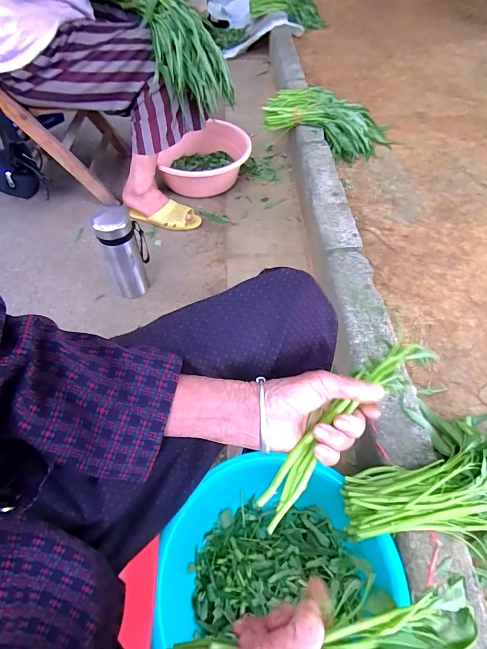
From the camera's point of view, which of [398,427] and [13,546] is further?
[398,427]

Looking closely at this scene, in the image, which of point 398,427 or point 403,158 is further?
point 403,158

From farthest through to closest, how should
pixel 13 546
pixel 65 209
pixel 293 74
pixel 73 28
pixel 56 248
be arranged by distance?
1. pixel 293 74
2. pixel 65 209
3. pixel 56 248
4. pixel 73 28
5. pixel 13 546

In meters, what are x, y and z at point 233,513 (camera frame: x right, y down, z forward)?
(-0.018, 0.340, 0.631)

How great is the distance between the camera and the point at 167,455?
0.34 m

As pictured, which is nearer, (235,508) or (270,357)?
(270,357)

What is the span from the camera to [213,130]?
3.810ft

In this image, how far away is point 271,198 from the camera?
3.795 feet

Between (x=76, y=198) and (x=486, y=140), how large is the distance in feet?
4.67

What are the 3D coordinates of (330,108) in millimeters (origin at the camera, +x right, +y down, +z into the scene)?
(277, -690, 1123)

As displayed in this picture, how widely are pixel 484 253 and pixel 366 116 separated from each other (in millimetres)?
606

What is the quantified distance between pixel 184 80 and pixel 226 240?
1.322ft

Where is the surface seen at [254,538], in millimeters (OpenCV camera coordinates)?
(19, 363, 597)

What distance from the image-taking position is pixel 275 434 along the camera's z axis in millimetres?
286

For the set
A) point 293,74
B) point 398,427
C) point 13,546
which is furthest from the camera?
point 293,74

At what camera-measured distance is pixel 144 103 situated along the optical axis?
0.90 meters

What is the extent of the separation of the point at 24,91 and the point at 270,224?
2.317 ft

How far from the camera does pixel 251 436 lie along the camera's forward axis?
28.3 centimetres

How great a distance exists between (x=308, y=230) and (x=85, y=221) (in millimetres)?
687

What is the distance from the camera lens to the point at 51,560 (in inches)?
10.35

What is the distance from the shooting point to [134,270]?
2.820 ft

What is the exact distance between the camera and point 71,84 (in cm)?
84.6

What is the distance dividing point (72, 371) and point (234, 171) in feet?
3.30
